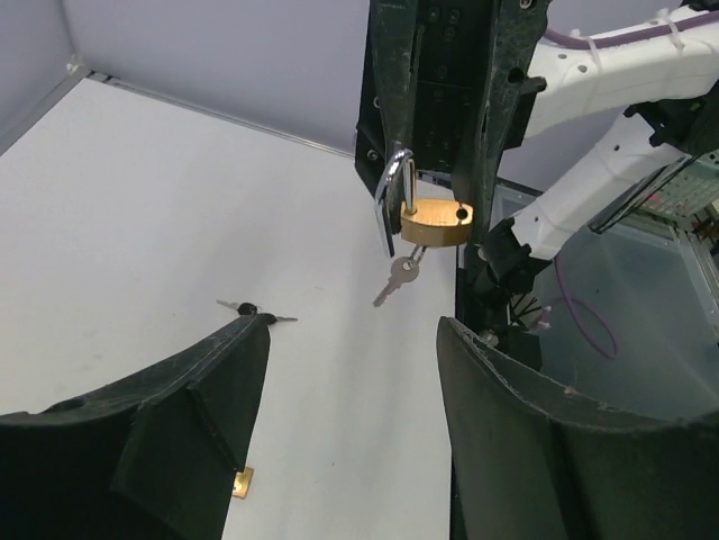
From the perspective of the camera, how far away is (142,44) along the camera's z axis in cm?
76.2

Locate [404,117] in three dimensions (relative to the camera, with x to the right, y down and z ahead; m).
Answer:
(0.019, -0.072, 0.202)

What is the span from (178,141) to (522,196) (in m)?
0.653

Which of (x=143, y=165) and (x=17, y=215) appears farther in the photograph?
(x=143, y=165)

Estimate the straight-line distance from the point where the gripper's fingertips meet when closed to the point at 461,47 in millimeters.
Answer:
161

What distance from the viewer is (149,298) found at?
56.1 centimetres

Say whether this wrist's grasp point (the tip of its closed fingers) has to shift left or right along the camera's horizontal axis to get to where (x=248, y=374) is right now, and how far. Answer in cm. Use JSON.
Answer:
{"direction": "left", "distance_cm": 2.8}

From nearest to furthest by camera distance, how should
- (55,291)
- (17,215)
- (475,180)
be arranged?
(475,180) < (55,291) < (17,215)

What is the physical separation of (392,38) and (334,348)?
0.441 m

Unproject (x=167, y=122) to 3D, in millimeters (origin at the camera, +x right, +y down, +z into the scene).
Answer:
(-340, -263, 754)

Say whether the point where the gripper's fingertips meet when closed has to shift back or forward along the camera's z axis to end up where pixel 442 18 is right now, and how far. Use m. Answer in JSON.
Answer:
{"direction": "forward", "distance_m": 0.067}

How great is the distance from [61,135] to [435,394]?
68.5cm

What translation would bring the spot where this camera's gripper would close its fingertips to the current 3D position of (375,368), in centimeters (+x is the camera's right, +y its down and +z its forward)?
(2.0, 10.9, 43.7)

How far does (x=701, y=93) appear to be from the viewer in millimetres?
387

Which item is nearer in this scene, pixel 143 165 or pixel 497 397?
pixel 497 397

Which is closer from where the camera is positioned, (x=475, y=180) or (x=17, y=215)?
(x=475, y=180)

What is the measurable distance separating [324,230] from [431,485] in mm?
397

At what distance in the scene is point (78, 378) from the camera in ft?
1.588

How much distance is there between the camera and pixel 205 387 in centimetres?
9.2

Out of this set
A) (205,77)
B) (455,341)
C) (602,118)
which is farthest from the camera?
(205,77)

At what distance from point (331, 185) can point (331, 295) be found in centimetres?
22.8

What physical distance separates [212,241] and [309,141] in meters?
0.303

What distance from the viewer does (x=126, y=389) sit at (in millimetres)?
82

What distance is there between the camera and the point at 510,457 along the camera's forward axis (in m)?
0.070

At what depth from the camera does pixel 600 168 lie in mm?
486

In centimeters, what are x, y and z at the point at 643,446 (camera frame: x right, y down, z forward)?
(2.6, 1.6, 4.1)

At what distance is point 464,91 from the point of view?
0.236m
